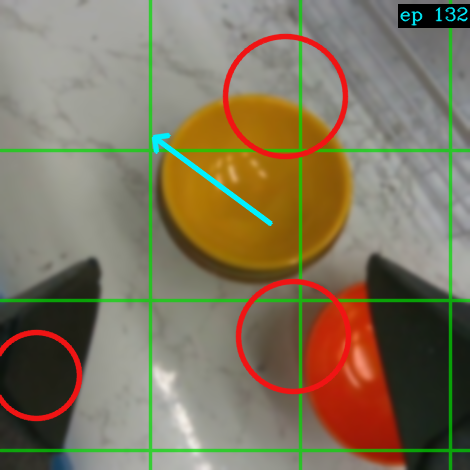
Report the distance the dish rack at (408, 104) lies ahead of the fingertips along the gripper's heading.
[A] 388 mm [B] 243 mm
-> B
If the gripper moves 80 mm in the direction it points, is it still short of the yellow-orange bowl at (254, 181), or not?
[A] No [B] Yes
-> B
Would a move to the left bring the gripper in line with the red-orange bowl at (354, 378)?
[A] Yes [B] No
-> B
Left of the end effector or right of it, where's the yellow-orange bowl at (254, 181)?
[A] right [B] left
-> A
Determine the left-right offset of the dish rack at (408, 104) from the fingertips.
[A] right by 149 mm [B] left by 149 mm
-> A
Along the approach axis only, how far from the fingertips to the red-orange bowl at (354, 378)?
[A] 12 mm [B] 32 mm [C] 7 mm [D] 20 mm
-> B
